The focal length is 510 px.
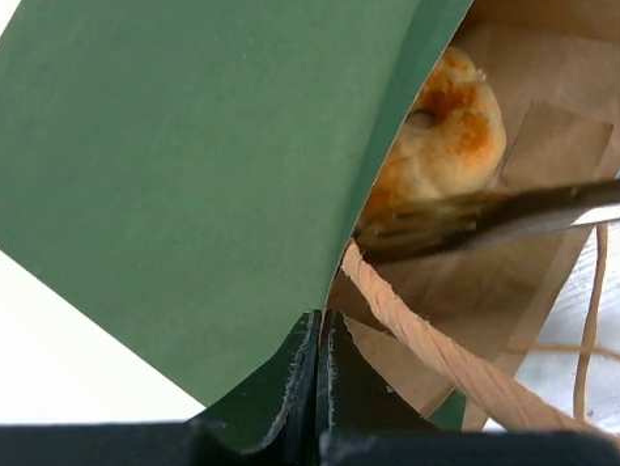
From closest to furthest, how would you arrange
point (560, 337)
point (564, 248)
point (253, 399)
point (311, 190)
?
point (253, 399), point (311, 190), point (564, 248), point (560, 337)

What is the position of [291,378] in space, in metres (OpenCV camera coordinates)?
(-0.003, 0.027, 0.094)

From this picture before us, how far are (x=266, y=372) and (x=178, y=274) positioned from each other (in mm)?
92

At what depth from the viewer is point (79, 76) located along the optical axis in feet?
0.702

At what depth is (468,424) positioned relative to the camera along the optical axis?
22.1 cm

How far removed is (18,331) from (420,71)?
0.323 meters

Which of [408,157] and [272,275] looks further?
[408,157]

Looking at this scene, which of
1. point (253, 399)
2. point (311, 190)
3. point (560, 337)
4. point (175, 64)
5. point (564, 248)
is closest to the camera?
point (253, 399)

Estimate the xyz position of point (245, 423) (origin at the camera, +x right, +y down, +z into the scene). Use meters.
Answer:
(-0.009, 0.027, 0.074)

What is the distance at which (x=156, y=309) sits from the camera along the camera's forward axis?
0.603ft

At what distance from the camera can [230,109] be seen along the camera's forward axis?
0.182 m

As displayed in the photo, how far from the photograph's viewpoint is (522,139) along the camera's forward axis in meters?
0.229

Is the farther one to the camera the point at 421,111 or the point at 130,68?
the point at 421,111

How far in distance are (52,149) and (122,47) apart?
0.162 feet

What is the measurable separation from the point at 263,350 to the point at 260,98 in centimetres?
8.4

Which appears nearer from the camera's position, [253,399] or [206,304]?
[253,399]

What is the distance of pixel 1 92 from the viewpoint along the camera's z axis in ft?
0.750

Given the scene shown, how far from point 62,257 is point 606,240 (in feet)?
0.856

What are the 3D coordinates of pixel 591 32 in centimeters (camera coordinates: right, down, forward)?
(12.2, -8.7, 20.8)

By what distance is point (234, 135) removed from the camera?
0.179m

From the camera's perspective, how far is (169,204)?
187mm

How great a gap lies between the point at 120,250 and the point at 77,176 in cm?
3.8

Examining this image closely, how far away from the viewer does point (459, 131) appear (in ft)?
0.743
